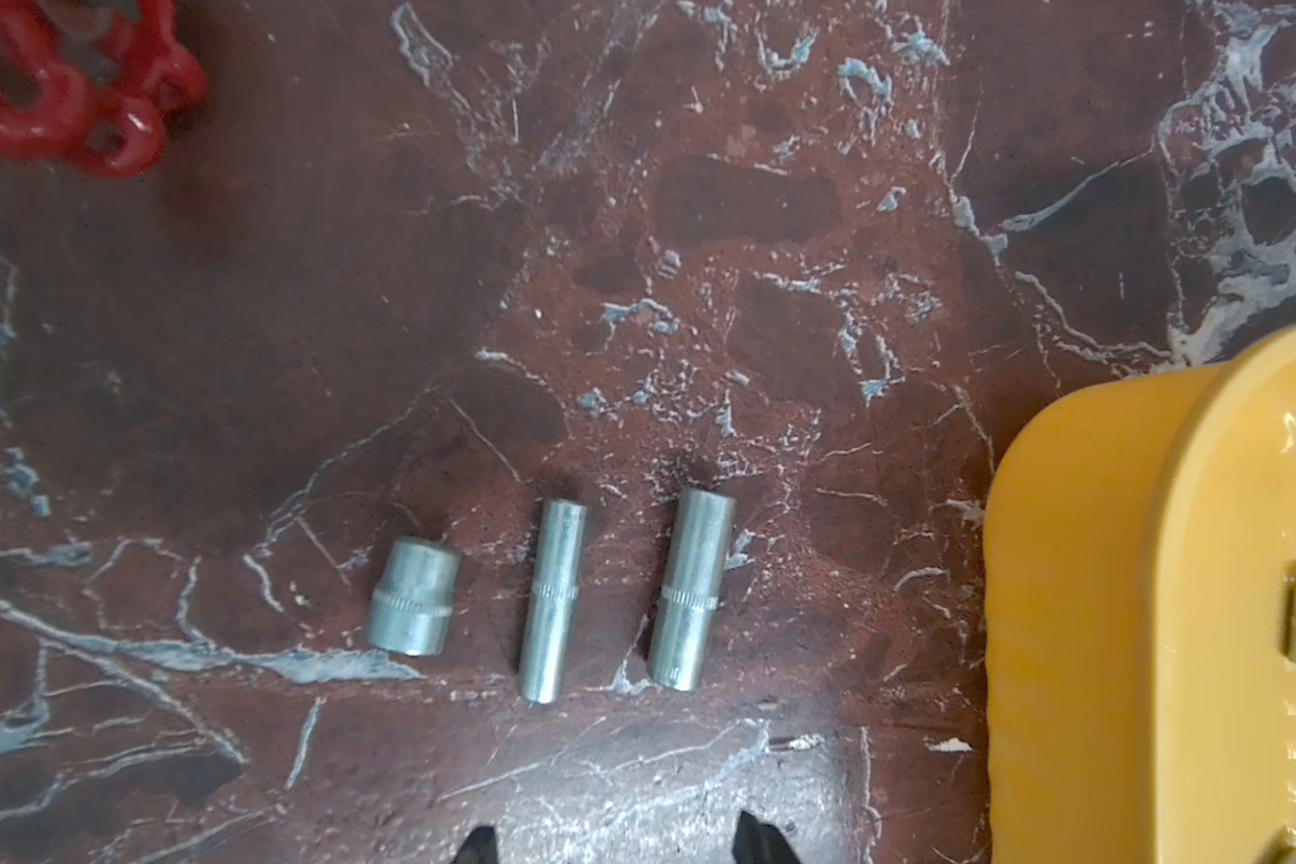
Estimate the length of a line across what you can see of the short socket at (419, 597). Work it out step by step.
True size ≈ 1.7 cm
Edges: (375, 589), (451, 604)
Size in the image = √((451 - 375)² + (604 - 589)²) = 77 px
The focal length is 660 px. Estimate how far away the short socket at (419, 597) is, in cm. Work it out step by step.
Distance from the camera = focal length × true size / size in the image = 660 × 1.7 / 77 = 14.6 cm
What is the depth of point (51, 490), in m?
0.145
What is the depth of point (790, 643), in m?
0.188
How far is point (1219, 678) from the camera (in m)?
0.221
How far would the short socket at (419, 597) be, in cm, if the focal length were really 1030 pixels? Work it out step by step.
Distance from the camera = focal length × true size / size in the image = 1030 × 1.7 / 77 = 22.7 cm
